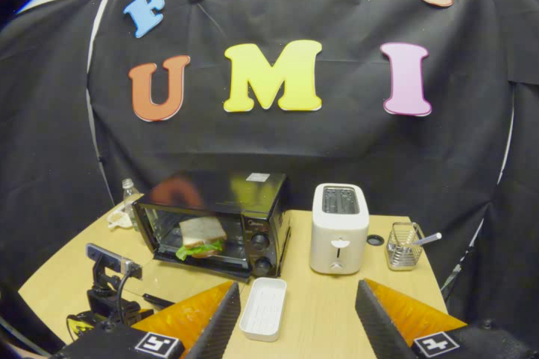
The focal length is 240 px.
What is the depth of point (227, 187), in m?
0.562
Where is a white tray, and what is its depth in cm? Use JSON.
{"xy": [268, 288], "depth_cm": 47.3}
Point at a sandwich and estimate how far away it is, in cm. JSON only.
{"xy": [202, 230], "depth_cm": 58.7}
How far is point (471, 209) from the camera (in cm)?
79.3
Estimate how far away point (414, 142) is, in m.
0.747
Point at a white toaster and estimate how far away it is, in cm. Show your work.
Position in the image: (341, 215)
Endpoints: (313, 227), (367, 230)
Size in pixels = sqrt((367 - 313)**2 + (230 - 227)**2) = 54 px
Real size ~ 11.5 cm
Depth = focal length * real size / size in pixels = 240 * 11.5 / 54 = 51.1 cm
